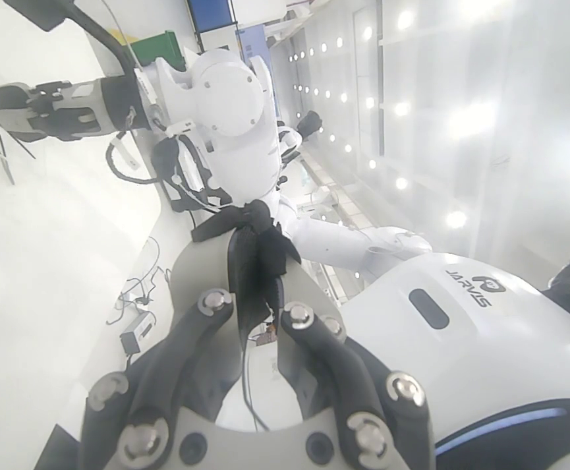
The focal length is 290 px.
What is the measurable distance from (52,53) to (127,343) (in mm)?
1372

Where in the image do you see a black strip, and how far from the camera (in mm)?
(255, 264), 130 mm

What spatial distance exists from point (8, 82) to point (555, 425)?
755 millimetres

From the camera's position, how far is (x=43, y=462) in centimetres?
32.6

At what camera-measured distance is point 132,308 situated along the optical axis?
1596 mm

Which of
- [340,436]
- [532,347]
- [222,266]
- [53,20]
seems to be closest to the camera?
[340,436]

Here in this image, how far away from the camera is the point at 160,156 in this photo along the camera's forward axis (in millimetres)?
2327

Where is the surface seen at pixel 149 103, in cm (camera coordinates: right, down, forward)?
(-14.3, -13.7, 29.9)

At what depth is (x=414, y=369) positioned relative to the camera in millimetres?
349

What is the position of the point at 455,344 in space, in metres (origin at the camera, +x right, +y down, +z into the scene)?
(0.188, 0.123, 0.345)

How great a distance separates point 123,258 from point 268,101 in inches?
16.37

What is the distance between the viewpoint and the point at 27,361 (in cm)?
30.9

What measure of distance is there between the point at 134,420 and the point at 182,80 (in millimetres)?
344

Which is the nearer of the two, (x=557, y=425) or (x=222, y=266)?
(x=222, y=266)

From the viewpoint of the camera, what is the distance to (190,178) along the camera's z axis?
7.984 feet

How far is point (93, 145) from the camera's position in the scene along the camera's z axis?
551 mm

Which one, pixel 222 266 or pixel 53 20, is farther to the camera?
pixel 53 20

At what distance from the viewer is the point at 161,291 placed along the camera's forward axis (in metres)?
1.993
